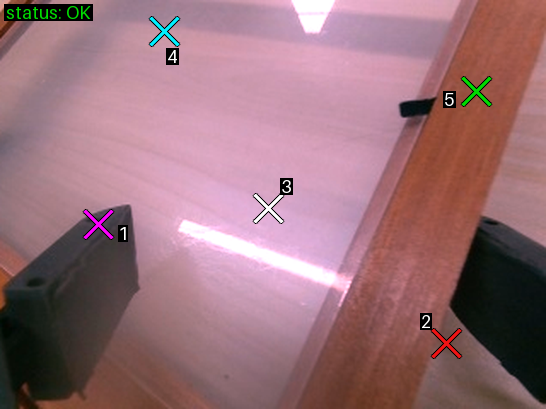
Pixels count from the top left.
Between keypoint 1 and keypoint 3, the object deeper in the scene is keypoint 3.
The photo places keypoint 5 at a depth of 8.6 centimetres.
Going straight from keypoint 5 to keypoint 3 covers 8.6 centimetres.
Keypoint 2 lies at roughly 11.4 centimetres from the camera.
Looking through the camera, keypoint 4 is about 22.3 centimetres away.
